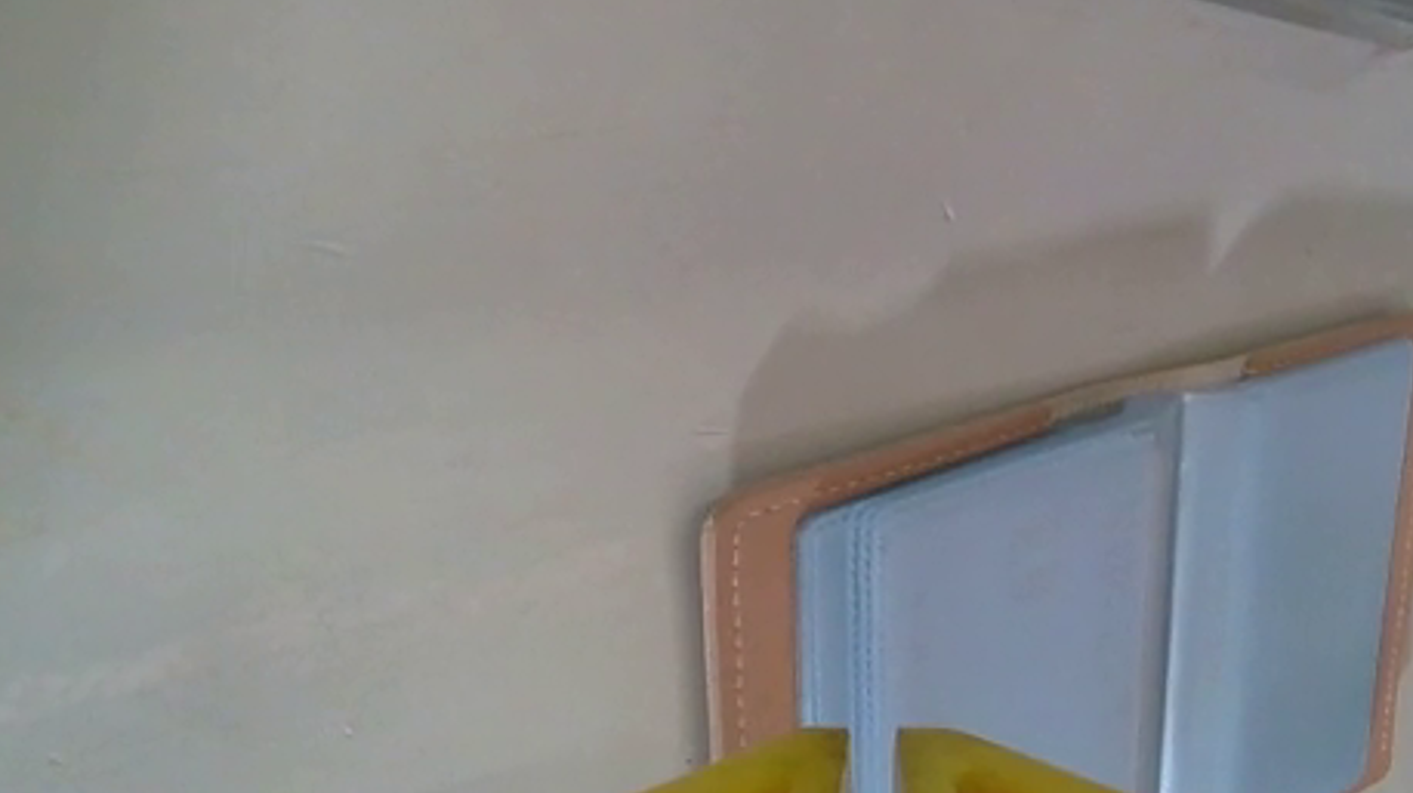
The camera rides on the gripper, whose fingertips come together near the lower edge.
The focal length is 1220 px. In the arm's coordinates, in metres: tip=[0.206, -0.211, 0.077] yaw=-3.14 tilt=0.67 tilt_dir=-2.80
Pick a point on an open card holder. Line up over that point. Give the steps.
Open card holder: pixel (745, 618)
Where the gripper would land: (556, 538)
Gap right in the picture ≈ 0.022 m
Gap up in the picture ≈ -0.015 m
Picture right, in the arm's axes = (cos(yaw), sin(yaw)) = (cos(-3.14), sin(-3.14)) = (-1.000, -0.002)
Picture up, in the arm's axes = (-sin(yaw), cos(yaw)) = (0.002, -1.000)
Move = gap right · picture right + gap up · picture up = 0.022 · (-1.000, -0.002) + (-0.015) · (0.002, -1.000) = (-0.022, 0.015) m
New position = tip + move = (0.206, -0.211) + (-0.022, 0.015) = (0.184, -0.196) m
Distance to move = √((-0.022)² + 0.015²) = 0.027 m
Already lined up (within 0.02 m)? 0.027 ≥ 0.02, so no
